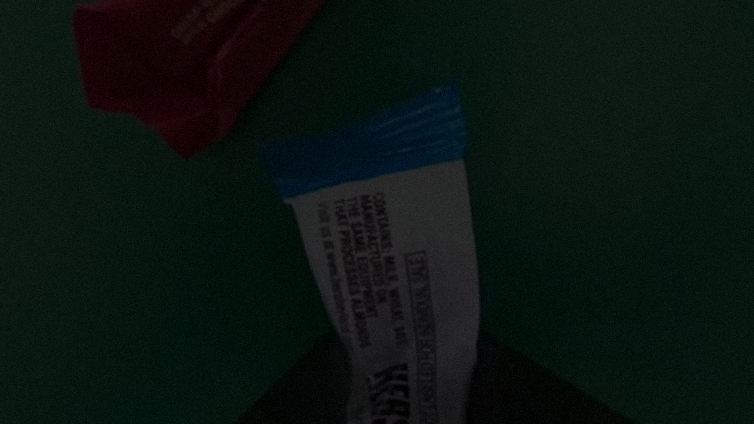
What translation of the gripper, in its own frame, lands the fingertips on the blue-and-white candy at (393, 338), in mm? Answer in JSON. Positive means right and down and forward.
{"right_mm": -3, "down_mm": -14, "forward_mm": -13}

